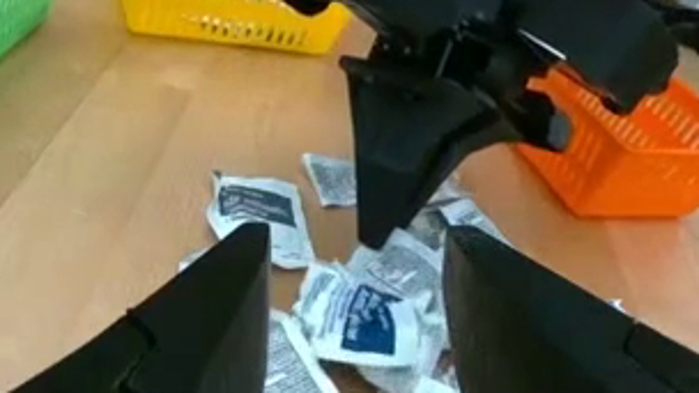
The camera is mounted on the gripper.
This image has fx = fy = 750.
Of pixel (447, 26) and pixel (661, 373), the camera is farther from pixel (447, 26).
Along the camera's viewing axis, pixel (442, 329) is 29.2 centimetres out.
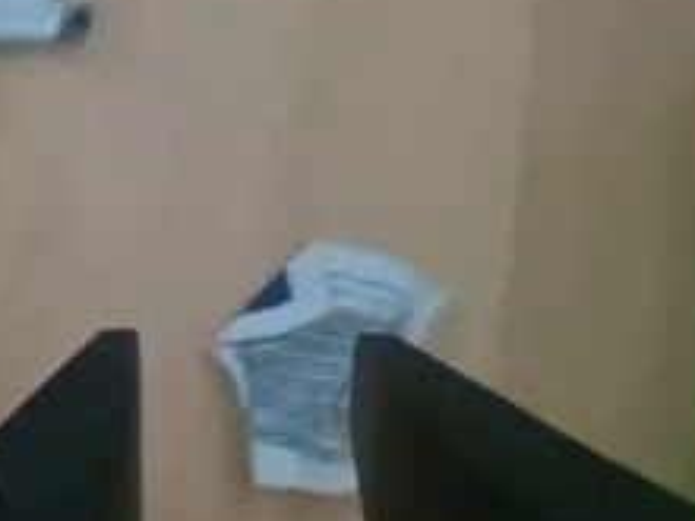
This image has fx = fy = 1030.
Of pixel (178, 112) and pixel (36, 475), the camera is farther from pixel (178, 112).
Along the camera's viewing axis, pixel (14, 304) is 17.8 centimetres out.
